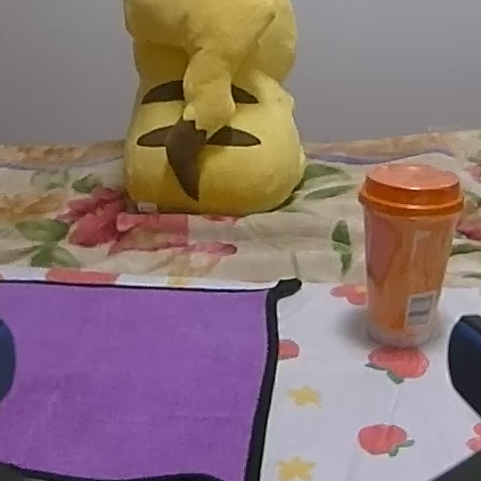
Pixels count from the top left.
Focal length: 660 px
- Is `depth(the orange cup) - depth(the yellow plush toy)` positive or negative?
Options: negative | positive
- negative
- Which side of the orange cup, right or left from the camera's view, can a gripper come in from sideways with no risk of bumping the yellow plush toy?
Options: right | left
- right
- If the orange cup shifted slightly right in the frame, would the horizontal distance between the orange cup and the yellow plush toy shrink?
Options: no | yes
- no
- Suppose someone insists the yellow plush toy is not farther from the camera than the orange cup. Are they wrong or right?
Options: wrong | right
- wrong
